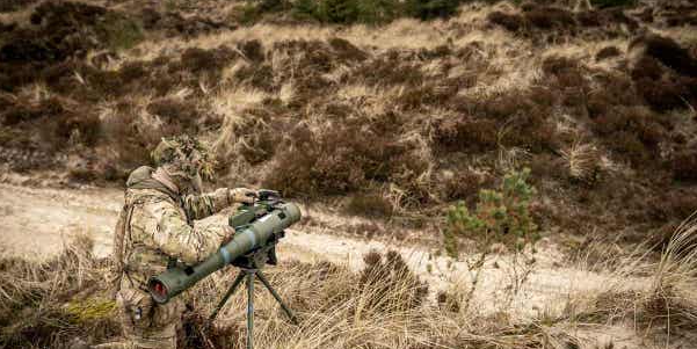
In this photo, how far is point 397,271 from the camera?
4613 millimetres

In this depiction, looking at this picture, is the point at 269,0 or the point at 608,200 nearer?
the point at 608,200

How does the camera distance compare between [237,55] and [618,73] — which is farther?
[237,55]

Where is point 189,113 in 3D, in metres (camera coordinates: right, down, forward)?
(-3.65, -1.41, 9.73)

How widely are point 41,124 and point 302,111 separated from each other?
595 cm

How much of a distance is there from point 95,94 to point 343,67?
657 cm

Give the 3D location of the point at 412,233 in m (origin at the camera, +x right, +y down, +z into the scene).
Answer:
(0.99, 0.91, 6.54)

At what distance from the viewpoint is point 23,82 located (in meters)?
12.0

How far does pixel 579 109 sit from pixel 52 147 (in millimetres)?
10858

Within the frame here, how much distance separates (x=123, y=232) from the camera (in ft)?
9.55

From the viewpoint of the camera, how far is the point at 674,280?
3.78 metres

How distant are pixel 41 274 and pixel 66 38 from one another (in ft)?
43.3

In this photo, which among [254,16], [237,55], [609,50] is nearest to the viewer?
[609,50]

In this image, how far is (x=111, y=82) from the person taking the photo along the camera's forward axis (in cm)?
1163

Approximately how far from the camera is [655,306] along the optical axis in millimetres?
3621

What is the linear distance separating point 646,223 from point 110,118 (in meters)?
10.5

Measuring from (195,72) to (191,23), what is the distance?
665 centimetres

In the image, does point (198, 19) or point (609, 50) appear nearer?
point (609, 50)

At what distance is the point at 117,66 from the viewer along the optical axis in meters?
13.1

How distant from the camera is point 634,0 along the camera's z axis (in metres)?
14.7

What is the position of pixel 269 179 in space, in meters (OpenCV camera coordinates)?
(-1.46, 0.09, 7.81)

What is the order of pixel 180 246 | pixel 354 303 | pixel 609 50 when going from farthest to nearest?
pixel 609 50 > pixel 354 303 > pixel 180 246

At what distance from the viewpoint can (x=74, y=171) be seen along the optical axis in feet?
26.9
